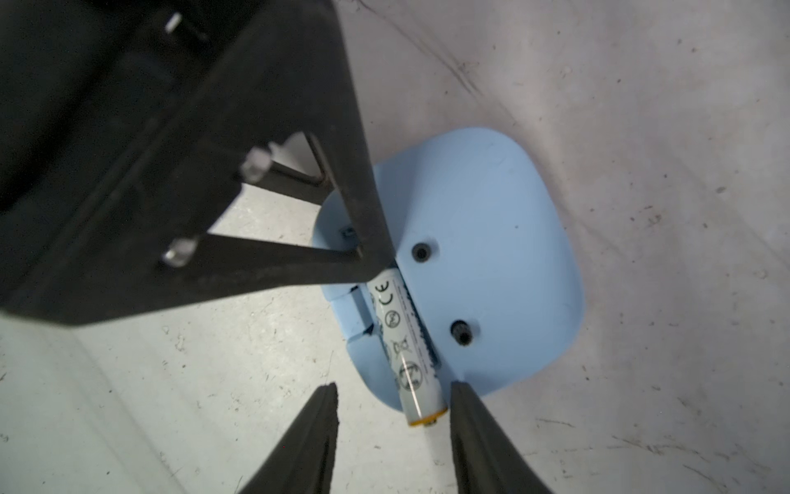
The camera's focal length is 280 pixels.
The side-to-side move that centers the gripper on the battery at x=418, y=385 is 0.9 cm right.
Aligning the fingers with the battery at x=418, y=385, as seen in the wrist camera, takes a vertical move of 0.8 cm up.
